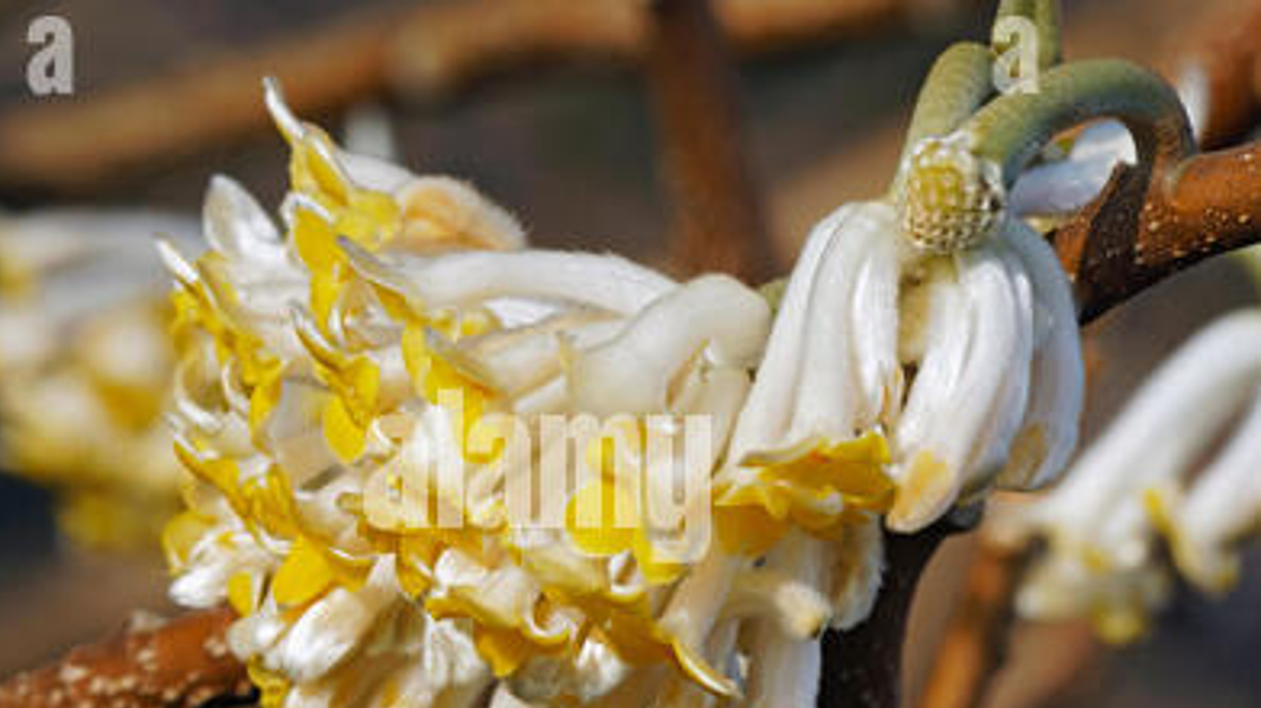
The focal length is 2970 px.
> I want to know how far the white flower at pixel 72,358 is from the camera. In inches, please.
9.1 inches
